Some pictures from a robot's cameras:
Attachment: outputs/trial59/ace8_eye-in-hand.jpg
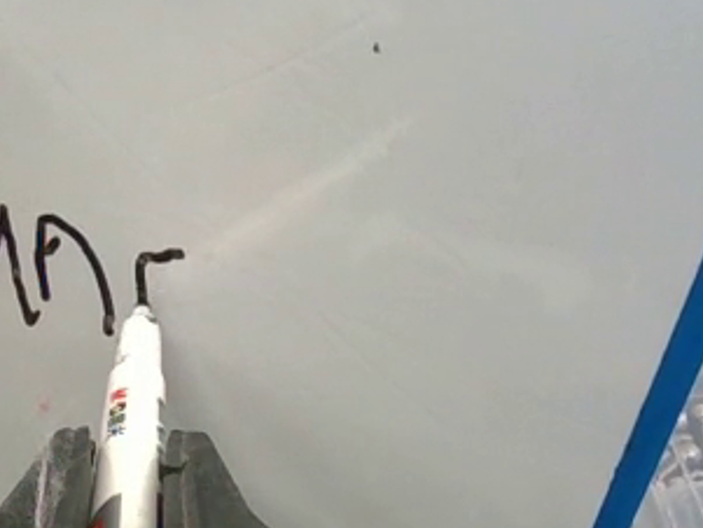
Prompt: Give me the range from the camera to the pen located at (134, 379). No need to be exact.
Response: 16 centimeters.

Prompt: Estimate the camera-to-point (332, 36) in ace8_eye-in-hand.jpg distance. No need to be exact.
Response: 16 centimeters.

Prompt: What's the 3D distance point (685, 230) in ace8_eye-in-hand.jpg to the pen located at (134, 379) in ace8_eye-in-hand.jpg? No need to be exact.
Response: 9 centimeters.

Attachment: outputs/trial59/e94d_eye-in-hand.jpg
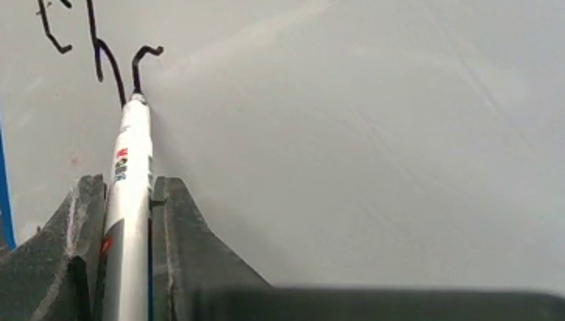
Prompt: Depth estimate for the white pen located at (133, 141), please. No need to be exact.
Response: 16 centimeters.

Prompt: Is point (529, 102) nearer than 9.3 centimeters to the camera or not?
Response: No.

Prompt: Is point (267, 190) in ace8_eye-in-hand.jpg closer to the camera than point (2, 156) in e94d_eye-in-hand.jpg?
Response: Yes.

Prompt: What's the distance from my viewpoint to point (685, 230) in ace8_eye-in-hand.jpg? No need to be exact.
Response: 16 centimeters.

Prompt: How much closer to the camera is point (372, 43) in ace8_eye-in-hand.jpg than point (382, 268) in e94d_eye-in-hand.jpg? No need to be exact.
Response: 3 centimeters.

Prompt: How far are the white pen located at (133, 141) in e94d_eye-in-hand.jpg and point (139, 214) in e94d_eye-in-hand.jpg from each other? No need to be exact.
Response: 4 centimeters.

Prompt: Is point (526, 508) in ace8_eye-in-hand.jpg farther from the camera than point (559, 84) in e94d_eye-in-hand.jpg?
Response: Yes.

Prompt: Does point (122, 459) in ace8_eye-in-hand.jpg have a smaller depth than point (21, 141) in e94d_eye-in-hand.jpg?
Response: Yes.

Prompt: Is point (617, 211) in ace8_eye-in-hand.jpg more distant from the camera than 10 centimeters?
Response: Yes.

